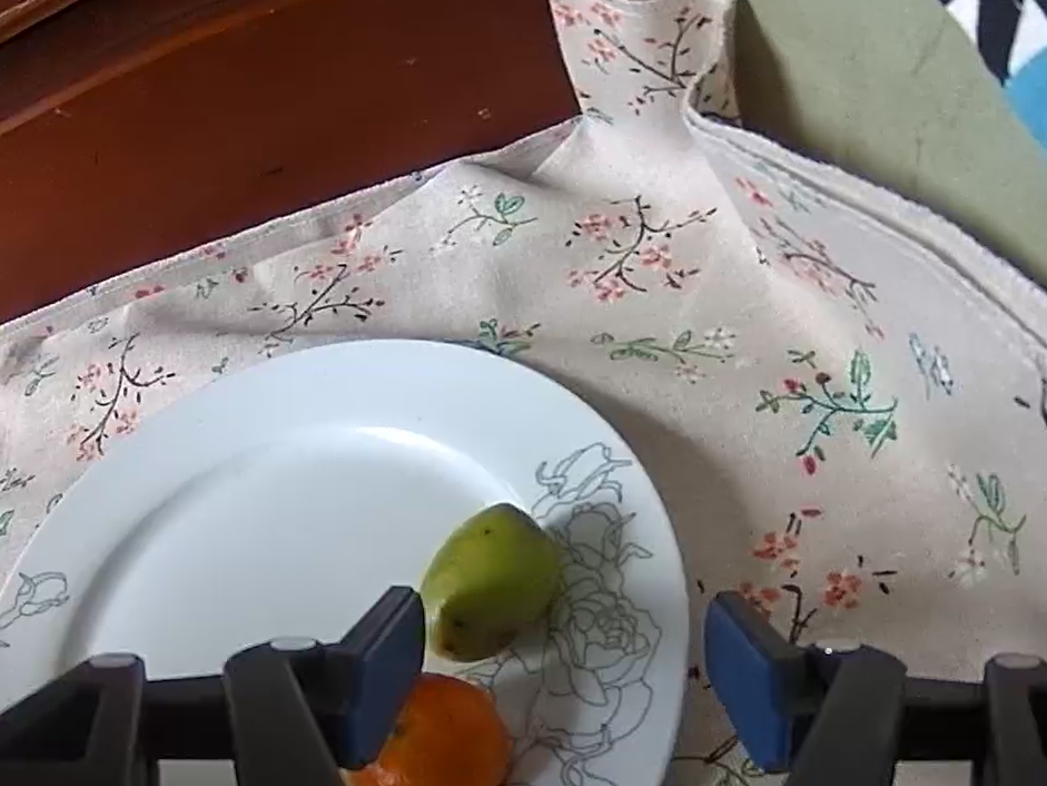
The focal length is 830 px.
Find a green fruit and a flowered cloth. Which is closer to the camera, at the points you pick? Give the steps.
Green fruit: at (491, 580), depth ≈ 16.9 cm
Flowered cloth: at (880, 440), depth ≈ 20.4 cm
Comparison: 16.9 < 20.4
Closer: green fruit
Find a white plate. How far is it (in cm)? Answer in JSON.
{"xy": [310, 480], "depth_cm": 22.9}
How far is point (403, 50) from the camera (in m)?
0.28
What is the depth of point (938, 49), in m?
0.12
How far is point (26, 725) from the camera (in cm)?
6.9
